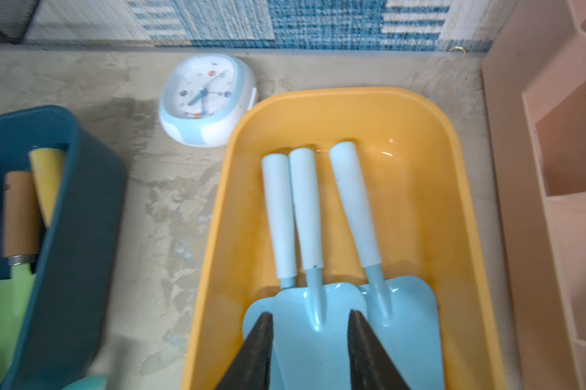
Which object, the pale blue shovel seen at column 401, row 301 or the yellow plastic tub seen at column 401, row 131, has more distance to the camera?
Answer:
Looks like the yellow plastic tub.
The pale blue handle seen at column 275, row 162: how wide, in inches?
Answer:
It's about 0.9 in across.
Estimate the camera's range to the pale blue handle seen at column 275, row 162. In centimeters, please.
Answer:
Roughly 20.6 cm.
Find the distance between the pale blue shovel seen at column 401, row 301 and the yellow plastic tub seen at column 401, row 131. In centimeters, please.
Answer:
About 13.0 cm apart.
